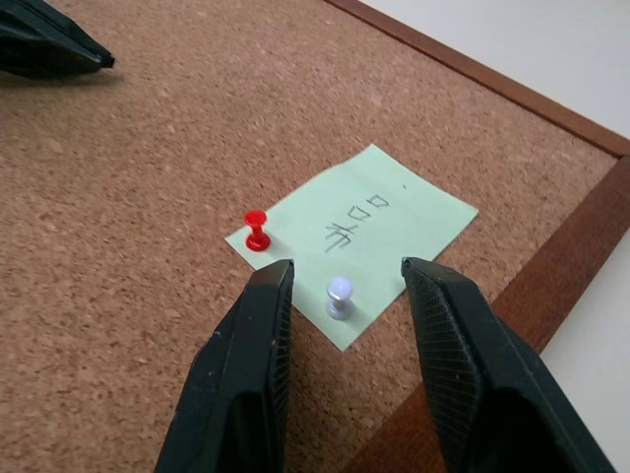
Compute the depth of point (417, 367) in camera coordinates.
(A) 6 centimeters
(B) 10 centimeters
B
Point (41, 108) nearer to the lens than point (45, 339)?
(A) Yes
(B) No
B
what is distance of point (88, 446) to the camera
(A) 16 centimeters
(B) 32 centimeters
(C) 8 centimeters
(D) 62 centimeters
C
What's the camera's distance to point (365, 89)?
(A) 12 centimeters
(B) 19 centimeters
B
